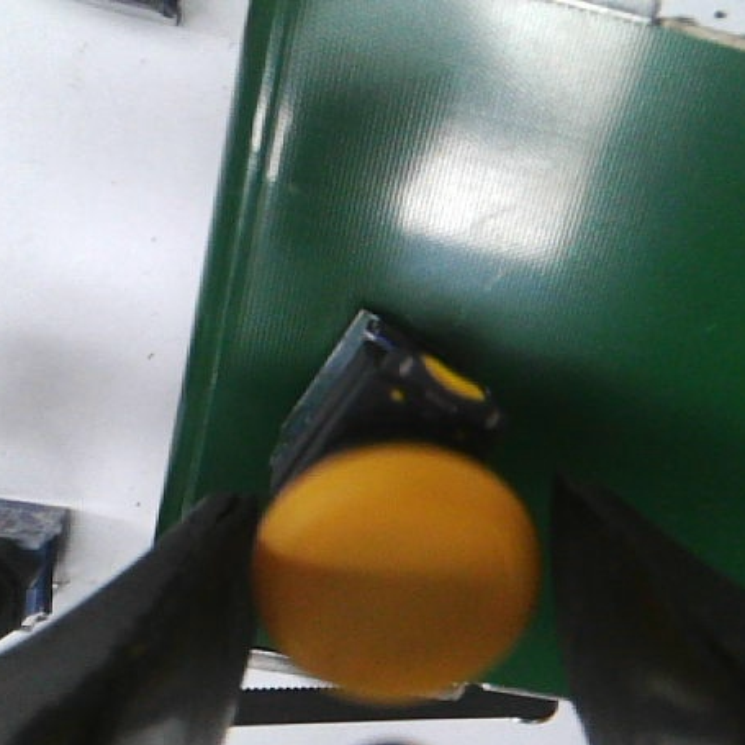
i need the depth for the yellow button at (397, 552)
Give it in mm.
110
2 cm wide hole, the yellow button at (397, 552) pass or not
no
